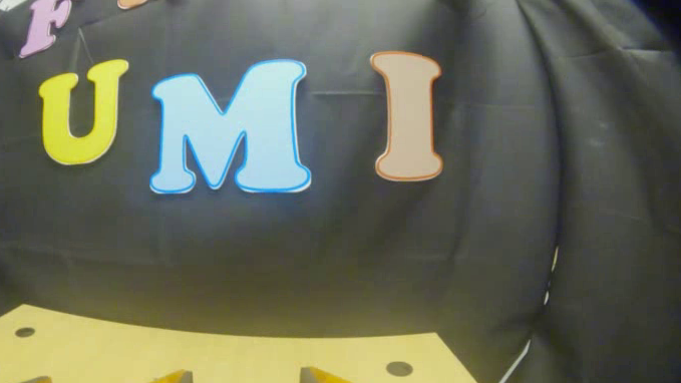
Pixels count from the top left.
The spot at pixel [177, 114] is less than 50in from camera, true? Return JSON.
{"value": true}
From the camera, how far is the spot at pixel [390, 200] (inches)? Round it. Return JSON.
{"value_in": 26}
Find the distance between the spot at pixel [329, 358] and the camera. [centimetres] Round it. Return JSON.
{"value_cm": 58}
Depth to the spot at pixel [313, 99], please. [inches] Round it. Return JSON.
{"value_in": 25}
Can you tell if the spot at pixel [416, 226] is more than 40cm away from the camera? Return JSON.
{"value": true}
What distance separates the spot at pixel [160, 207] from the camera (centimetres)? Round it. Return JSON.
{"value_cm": 64}
